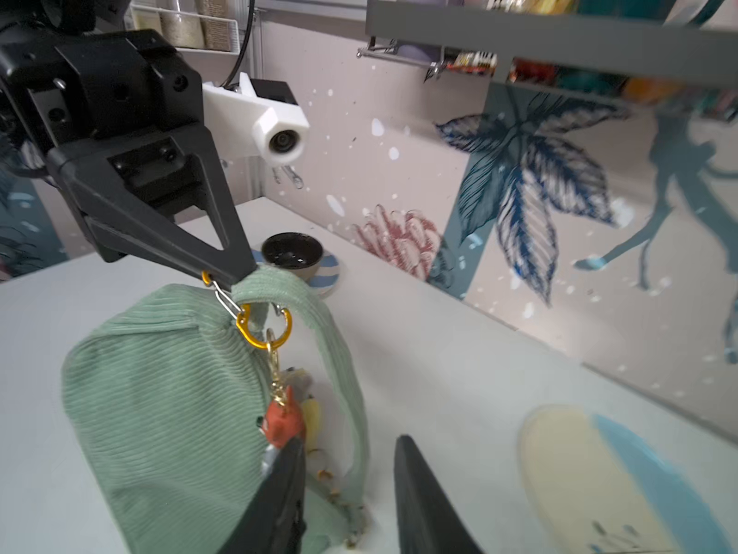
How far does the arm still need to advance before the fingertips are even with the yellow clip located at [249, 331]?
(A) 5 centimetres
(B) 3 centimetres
A
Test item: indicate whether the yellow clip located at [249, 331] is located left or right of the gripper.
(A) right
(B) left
B
